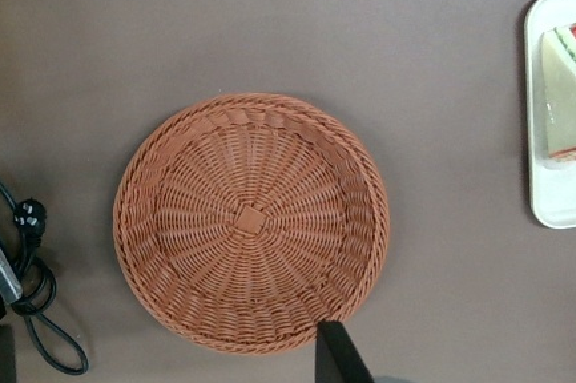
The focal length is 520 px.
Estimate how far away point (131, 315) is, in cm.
63.3
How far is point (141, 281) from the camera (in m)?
0.567
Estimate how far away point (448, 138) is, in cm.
58.1
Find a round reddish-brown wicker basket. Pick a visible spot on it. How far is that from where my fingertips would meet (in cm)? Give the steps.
Where the fingertips would meet: at (194, 322), depth ≈ 16.3 cm
Round reddish-brown wicker basket: at (250, 209), depth ≈ 58.3 cm
Forward = object depth - fingertip depth = 58.3 - 16.3 = 42.0 cm
Right of the fingertips ≈ 3.3 cm
Down from the fingertips ≈ 0.7 cm
Distance = √(forward² + right² + down²) = √(42.0² + 3.3² + 0.7²) = 42.1 cm
